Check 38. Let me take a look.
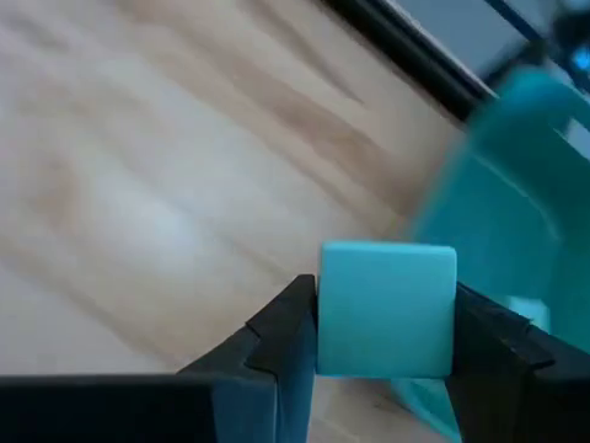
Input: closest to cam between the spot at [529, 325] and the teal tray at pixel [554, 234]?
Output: the spot at [529, 325]
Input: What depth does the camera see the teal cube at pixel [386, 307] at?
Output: around 8.6 centimetres
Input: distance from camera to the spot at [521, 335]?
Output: around 6.6 centimetres
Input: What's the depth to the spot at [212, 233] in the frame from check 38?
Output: around 23.1 centimetres
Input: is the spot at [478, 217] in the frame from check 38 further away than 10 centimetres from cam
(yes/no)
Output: yes
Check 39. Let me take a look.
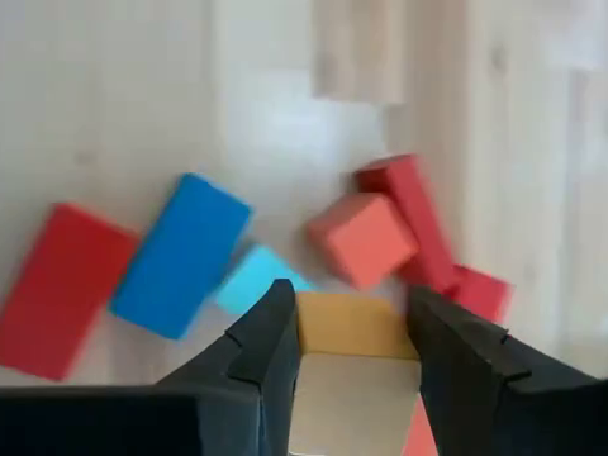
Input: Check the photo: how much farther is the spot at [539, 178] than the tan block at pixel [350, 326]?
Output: around 13.0 centimetres
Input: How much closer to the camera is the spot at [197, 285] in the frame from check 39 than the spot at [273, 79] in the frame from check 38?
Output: 10.2 centimetres
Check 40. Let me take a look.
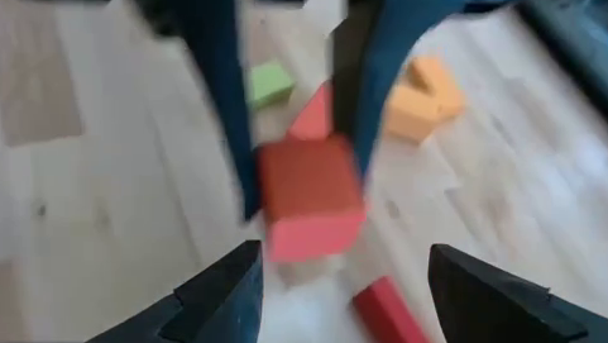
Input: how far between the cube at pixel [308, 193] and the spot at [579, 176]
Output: around 36.5 centimetres
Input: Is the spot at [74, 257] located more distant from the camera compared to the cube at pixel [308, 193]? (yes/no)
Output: yes
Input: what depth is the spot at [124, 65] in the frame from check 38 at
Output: around 23.9 centimetres
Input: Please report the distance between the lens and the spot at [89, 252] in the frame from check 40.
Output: around 24.0 centimetres
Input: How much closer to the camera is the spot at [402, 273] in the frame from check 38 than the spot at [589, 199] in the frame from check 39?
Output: 15.1 centimetres
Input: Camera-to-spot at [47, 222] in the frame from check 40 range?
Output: around 24.3 centimetres
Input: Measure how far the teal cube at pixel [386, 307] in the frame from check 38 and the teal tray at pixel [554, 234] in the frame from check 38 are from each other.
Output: around 27.1 centimetres
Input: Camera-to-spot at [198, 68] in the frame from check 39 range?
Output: around 16.7 centimetres
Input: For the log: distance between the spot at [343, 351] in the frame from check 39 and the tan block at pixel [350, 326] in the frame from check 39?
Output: around 0.9 centimetres
